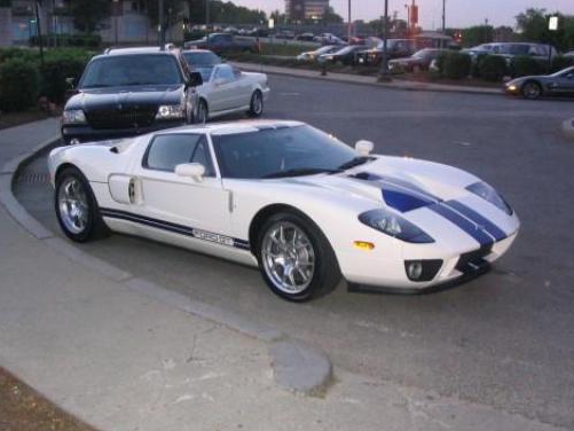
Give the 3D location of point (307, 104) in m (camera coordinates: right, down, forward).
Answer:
(0.62, -3.31, 23.17)

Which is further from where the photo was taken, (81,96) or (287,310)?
(81,96)

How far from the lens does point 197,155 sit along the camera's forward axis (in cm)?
647

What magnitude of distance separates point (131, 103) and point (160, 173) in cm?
590

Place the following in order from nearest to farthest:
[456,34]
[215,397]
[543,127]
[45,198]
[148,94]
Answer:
[215,397], [45,198], [148,94], [543,127], [456,34]

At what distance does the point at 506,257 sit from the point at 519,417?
303 cm

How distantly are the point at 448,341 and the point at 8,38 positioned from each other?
80.0m

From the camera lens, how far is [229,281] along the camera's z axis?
6338 mm

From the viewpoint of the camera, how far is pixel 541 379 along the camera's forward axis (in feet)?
14.4

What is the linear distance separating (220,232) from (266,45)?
6636 cm

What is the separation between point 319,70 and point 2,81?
2563cm

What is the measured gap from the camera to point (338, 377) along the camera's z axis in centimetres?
437

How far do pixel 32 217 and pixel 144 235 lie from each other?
7.15 feet

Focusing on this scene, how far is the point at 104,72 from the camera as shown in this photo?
13194 millimetres

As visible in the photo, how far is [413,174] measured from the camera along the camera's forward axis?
6.25 metres

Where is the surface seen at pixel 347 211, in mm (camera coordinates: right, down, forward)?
(415, -27, 5274)

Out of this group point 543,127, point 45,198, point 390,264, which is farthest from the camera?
point 543,127

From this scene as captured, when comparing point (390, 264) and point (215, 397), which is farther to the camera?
point (390, 264)

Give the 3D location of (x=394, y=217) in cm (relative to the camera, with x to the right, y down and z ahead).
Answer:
(73, 1, 527)

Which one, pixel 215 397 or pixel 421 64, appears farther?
pixel 421 64

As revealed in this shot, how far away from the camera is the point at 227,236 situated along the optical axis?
6023 mm

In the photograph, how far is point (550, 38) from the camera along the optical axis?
177ft

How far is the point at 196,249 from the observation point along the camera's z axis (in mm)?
6404
